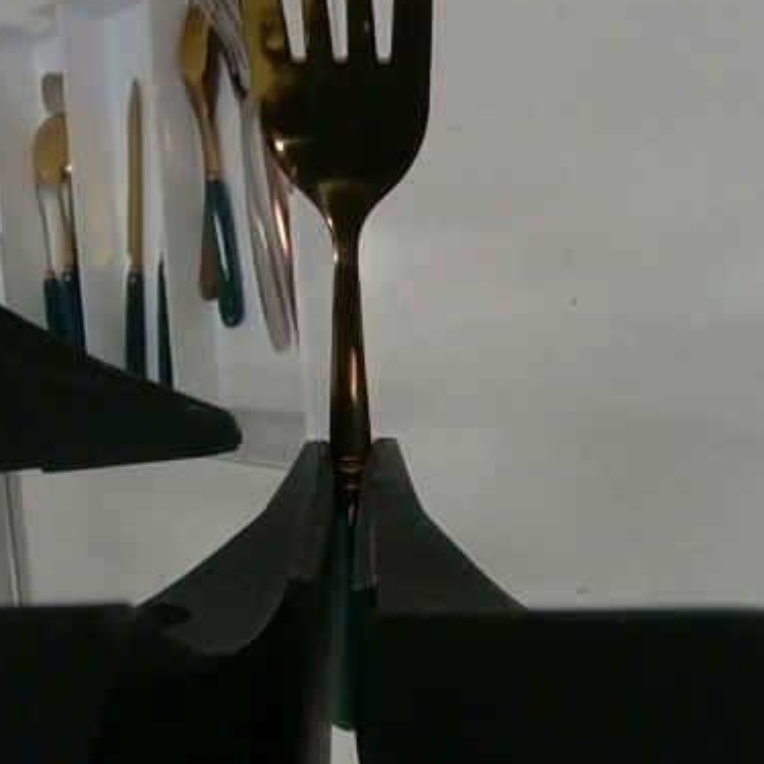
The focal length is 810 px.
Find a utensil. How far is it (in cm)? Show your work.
Location: (221, 259)
Edges: (189, 9), (225, 325)
Size in pixels = √((225 - 189)² + (325 - 9)²) = 318 px
True size ≈ 17.2 cm
Distance = focal length × true size / size in pixels = 810 × 17.2 / 318 = 43.8 cm
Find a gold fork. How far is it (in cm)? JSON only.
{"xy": [343, 121], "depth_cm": 11.5}
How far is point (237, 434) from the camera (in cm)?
22.1
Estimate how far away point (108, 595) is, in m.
0.572
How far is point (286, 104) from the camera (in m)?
0.113
